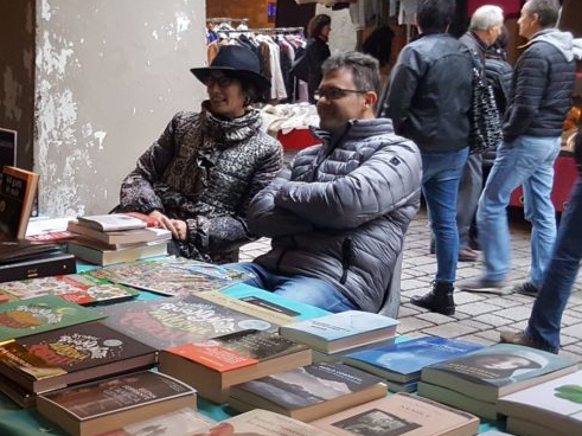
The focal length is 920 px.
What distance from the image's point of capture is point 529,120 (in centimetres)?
550

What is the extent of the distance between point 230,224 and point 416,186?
0.72m

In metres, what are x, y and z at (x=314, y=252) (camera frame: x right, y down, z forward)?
(0.08, 0.12, 3.29)

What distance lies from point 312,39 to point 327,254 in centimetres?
691

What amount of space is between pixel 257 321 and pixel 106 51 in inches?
77.0

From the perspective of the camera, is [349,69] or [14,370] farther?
[349,69]

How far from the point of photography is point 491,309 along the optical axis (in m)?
5.48

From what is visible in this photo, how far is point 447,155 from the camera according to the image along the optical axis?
552cm

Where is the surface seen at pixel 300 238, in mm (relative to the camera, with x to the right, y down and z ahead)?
(32, 75, 3343)

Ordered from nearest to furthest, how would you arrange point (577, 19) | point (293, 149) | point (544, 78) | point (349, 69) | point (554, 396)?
point (554, 396) → point (349, 69) → point (544, 78) → point (577, 19) → point (293, 149)

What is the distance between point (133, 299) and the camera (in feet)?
8.09

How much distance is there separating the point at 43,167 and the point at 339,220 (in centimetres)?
129

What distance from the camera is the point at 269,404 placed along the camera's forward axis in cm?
167

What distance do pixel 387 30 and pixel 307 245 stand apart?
574 centimetres

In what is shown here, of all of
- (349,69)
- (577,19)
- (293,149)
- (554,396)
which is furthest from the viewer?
(293,149)

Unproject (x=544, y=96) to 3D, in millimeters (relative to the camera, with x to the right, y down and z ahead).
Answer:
(1472, -711, 5480)

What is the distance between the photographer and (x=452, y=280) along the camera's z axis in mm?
5414

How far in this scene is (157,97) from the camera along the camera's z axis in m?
3.99

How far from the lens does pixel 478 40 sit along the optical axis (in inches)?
252

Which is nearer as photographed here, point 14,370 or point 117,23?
point 14,370

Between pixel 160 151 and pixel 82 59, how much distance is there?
492mm

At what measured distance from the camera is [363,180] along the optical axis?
3.15 meters

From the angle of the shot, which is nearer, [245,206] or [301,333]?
[301,333]
